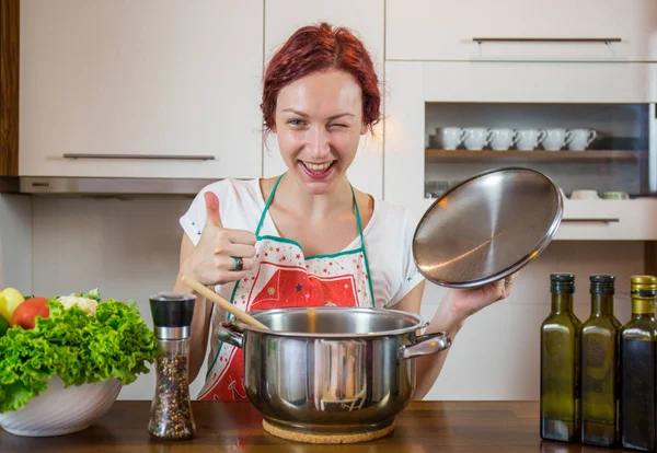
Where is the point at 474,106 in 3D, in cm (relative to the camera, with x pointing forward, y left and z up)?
(212, -44, 36)

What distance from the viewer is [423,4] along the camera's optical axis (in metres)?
2.04

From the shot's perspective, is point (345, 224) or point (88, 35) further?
point (88, 35)

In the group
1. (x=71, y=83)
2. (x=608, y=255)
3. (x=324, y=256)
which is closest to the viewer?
(x=324, y=256)

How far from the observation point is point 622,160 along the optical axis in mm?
2129

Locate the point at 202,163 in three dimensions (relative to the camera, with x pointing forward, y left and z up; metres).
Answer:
(2.03, 0.36, 0.18)

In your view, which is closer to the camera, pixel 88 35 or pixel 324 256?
pixel 324 256

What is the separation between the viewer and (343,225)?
4.82ft

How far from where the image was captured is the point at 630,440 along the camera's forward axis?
86 centimetres

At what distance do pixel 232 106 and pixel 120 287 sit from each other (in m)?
0.76

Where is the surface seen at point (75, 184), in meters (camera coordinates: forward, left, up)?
(2.02, 0.72, 0.12)

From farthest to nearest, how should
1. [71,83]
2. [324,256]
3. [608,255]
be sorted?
[608,255]
[71,83]
[324,256]

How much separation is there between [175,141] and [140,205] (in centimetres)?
42

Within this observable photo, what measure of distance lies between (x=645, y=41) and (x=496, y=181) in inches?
50.6

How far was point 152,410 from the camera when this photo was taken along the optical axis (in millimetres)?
917

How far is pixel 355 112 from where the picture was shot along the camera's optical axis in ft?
4.29

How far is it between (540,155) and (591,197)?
0.63ft

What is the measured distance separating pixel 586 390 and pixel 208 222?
63cm

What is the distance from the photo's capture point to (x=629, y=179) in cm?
212

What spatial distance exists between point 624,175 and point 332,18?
0.99m

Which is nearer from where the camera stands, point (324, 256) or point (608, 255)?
point (324, 256)

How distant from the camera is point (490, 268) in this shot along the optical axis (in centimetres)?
93

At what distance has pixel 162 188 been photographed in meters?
2.04
